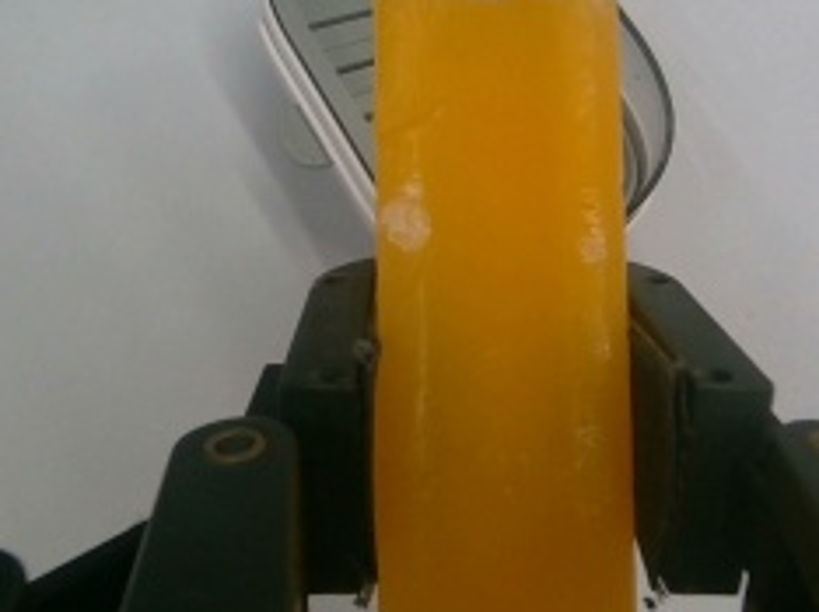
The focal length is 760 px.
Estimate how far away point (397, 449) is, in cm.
8.6
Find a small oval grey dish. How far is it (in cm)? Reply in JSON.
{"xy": [334, 19], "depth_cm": 21.6}
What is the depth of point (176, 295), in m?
0.235
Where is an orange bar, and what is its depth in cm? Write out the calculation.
Position in the image: (505, 333)
Opposite edges: (379, 342), (628, 336)
Size in pixels = √((628 - 379)² + (342 - 336)²) = 249 px
Real size ≈ 2.9 cm
Distance from the camera = focal length × real size / size in pixels = 760 × 2.9 / 249 = 8.9 cm
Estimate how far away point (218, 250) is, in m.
0.239
